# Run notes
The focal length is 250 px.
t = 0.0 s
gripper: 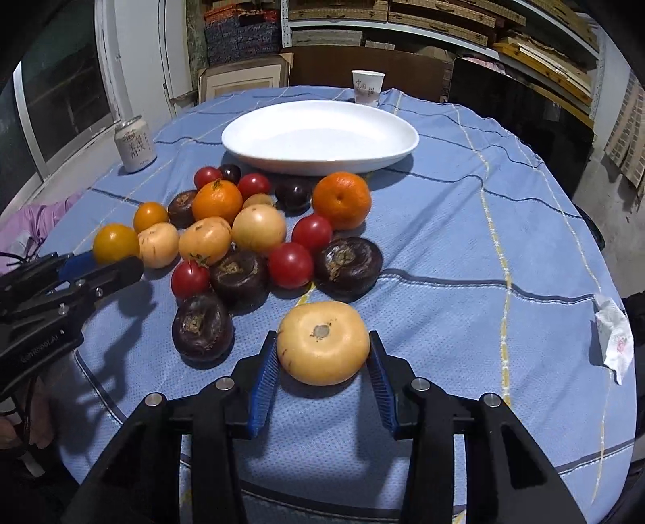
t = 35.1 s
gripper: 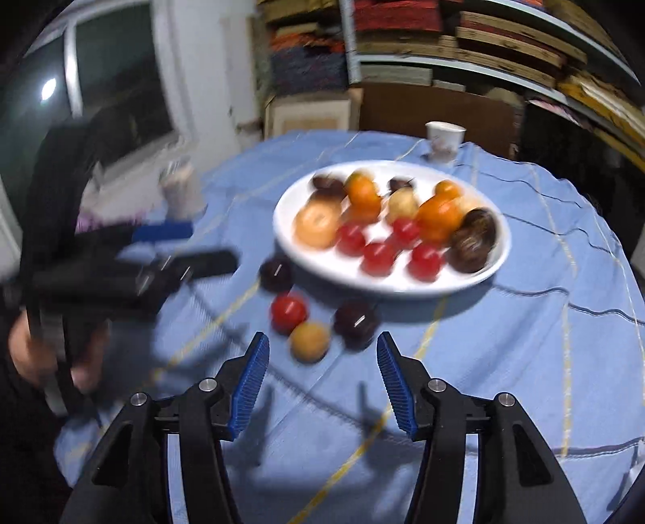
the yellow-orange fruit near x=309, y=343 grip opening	0.03 m
